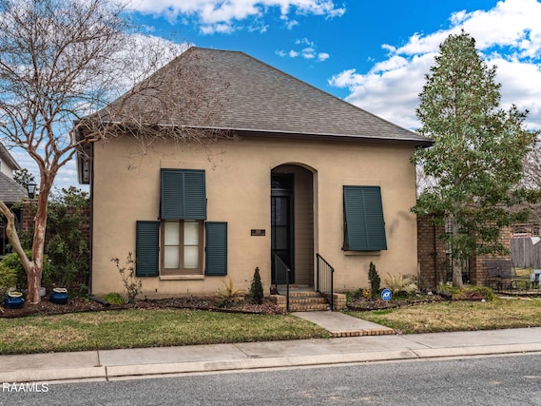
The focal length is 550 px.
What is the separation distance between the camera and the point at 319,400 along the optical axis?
5.83 metres

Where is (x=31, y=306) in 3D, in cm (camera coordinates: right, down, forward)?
(-465, 202, 1060)

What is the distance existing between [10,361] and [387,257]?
373 inches

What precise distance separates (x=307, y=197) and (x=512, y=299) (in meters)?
5.77

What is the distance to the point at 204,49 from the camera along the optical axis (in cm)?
1598

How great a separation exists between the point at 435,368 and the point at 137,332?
15.3ft

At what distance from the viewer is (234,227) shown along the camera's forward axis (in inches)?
513

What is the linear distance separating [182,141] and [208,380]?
7247 millimetres

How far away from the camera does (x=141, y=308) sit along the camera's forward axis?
36.9 ft

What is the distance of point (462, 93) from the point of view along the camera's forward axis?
1383 centimetres

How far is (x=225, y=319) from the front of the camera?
10.2m

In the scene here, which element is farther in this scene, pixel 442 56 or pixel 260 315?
pixel 442 56

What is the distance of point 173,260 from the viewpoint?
12693 mm

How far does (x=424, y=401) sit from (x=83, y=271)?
858 cm

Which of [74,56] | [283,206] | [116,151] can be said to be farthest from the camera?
[283,206]

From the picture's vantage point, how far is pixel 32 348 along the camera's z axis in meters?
7.77

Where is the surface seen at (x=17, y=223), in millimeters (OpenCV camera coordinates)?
(-6312, 522, 13582)

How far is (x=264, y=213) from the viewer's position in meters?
13.3

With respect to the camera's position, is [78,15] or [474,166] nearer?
[78,15]

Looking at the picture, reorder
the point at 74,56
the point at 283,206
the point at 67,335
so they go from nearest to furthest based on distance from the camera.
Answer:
the point at 67,335, the point at 74,56, the point at 283,206

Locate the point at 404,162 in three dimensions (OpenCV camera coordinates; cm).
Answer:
(354, -108, 1444)

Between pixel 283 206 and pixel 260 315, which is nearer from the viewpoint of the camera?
pixel 260 315

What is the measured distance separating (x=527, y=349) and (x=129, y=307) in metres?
7.42
